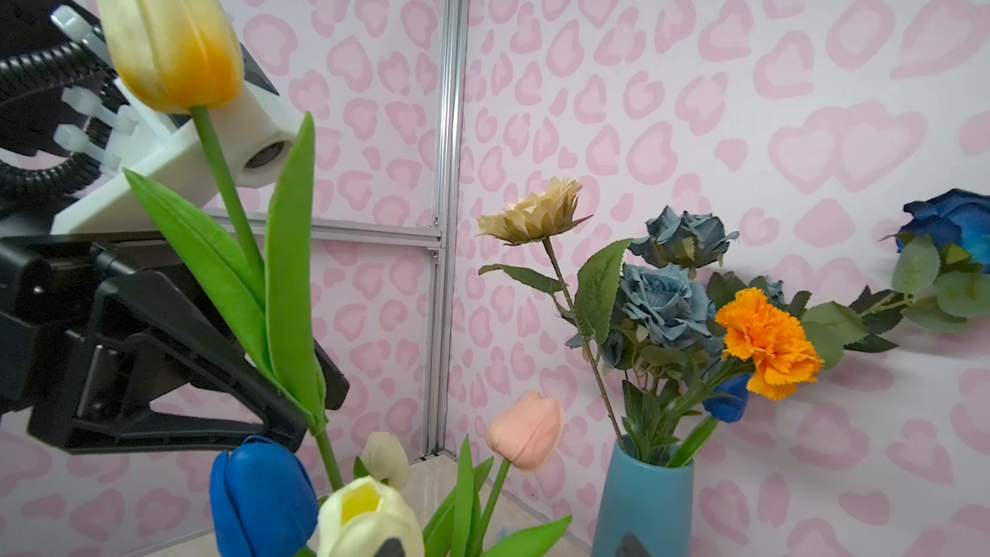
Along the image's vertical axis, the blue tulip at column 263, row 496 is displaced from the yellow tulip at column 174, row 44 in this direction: down.
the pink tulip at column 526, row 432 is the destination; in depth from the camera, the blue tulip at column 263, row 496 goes farther
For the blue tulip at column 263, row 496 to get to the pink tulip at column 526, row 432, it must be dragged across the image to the right.
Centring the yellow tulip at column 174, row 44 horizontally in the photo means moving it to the right.
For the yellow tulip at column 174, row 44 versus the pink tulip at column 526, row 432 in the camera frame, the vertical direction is up.
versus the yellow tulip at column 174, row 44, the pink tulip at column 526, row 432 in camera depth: farther
